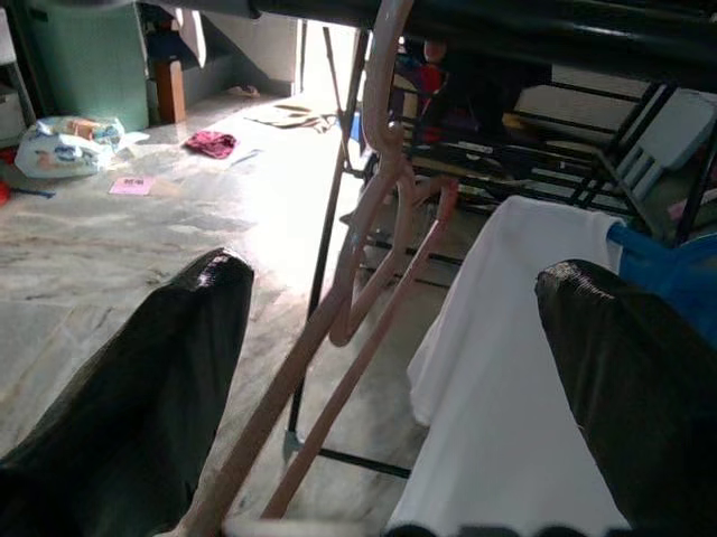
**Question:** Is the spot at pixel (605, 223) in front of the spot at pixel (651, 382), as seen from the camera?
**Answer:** no

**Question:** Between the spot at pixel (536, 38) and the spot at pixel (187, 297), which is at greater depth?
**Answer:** the spot at pixel (536, 38)

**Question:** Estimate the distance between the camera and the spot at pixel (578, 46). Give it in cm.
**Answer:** roughly 15.2 cm

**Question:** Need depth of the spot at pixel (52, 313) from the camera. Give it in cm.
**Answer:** roughly 117.4 cm

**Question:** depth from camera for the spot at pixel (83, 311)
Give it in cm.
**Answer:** roughly 119.5 cm

